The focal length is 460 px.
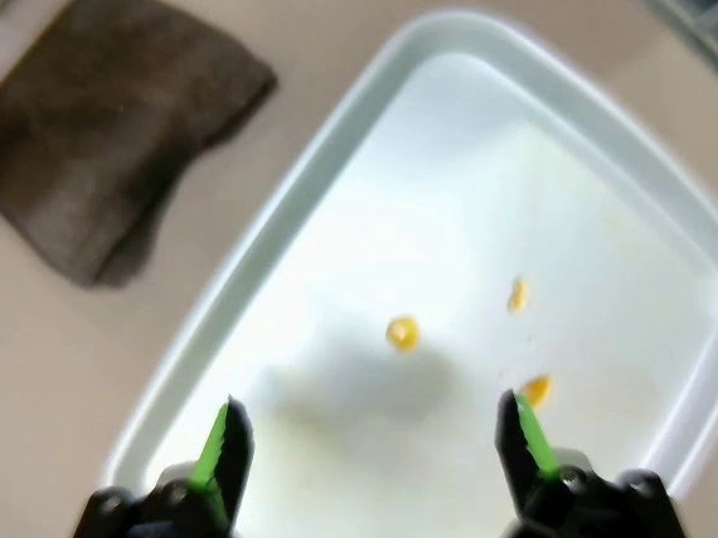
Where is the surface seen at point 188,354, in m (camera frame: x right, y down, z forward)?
(-0.080, 0.040, 0.205)

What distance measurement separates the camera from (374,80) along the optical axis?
8.45 inches

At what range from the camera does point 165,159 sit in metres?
0.21

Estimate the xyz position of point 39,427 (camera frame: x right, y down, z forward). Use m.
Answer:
(-0.194, 0.096, 0.221)

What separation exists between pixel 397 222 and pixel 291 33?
0.12 metres

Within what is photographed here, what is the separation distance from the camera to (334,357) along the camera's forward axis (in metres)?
0.23

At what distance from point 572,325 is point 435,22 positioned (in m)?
0.18

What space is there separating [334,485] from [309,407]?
4.7 cm

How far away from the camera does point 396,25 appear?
0.800ft

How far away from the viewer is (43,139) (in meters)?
0.21

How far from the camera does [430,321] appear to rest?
0.24m

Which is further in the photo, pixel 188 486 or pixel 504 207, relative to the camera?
pixel 504 207

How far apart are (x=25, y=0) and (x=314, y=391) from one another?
336mm

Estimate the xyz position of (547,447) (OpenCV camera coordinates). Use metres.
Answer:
(0.046, 0.043, 0.100)

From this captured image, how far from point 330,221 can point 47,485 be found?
0.24 m

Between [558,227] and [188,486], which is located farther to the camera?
[558,227]

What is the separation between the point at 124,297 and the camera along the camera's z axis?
0.744 feet

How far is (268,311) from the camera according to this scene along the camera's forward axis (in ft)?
0.75

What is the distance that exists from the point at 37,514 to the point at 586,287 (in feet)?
1.23

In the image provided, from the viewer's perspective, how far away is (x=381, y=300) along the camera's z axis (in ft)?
0.77

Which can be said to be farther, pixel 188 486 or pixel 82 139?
pixel 82 139
